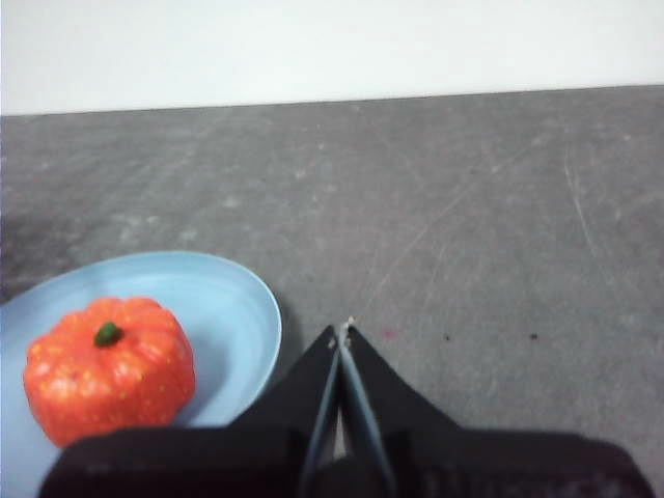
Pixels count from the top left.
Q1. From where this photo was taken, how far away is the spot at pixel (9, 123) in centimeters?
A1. 74.5 cm.

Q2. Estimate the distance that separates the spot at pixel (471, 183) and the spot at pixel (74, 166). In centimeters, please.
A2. 46.8 cm.

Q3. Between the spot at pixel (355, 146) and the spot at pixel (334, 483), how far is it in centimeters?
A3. 50.2 cm.

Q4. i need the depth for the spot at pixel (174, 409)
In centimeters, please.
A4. 23.8 cm.

